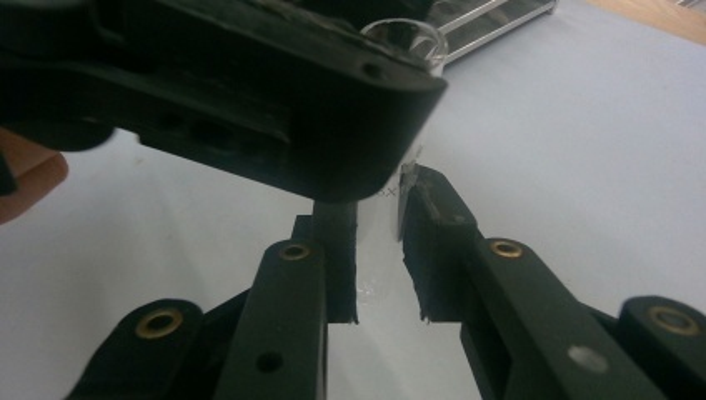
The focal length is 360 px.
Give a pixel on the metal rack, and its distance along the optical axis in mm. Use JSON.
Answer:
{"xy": [490, 20], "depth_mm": 275}

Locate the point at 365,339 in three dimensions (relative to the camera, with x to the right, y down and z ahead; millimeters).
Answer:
(6, 62, 162)

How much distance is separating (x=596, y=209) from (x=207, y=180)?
225mm

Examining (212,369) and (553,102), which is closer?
(212,369)

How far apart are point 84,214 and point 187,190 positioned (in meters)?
0.060

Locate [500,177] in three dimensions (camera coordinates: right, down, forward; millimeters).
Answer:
(87, -13, 213)

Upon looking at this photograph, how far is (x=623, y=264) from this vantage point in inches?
6.96

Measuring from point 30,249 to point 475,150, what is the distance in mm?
263

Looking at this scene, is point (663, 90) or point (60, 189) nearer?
point (60, 189)

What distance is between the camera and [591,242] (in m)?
0.185

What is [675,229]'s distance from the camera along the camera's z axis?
0.613 ft

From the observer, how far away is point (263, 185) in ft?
0.713

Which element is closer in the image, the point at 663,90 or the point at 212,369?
the point at 212,369

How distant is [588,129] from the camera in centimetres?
23.3

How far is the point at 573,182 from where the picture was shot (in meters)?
0.208

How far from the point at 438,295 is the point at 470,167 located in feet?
0.497

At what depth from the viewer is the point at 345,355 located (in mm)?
158

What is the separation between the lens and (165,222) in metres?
0.205
